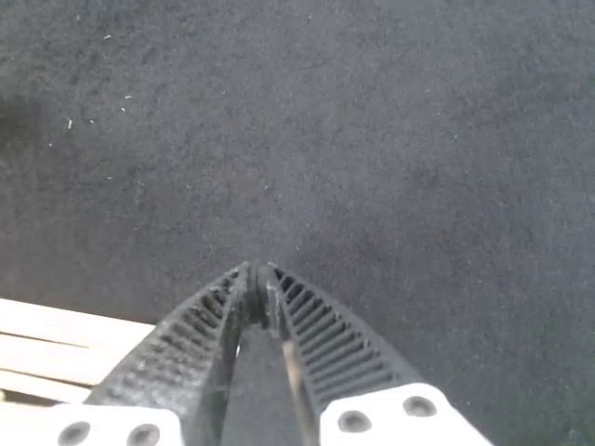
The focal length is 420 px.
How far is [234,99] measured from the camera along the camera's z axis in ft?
0.579

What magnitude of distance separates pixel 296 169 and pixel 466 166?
69mm

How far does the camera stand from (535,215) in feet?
0.549

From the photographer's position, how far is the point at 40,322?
15.8 cm

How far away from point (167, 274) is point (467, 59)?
0.500 feet

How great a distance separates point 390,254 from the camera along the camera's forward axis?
0.539ft

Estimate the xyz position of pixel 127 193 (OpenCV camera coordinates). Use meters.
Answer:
(-0.065, -0.009, 0.169)

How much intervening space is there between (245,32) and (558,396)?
18.9 cm

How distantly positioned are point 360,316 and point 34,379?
0.399 ft

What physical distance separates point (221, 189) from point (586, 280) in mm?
146

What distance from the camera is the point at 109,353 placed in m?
0.156

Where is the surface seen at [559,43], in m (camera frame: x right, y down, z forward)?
(0.115, -0.075, 0.181)

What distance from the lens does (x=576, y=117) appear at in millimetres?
175

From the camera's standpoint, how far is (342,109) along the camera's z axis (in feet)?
0.577

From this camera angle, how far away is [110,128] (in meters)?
0.174

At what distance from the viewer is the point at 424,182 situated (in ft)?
0.557

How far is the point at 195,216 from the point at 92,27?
0.095m

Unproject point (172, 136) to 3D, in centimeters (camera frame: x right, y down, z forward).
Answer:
(-4.9, -3.3, 17.3)
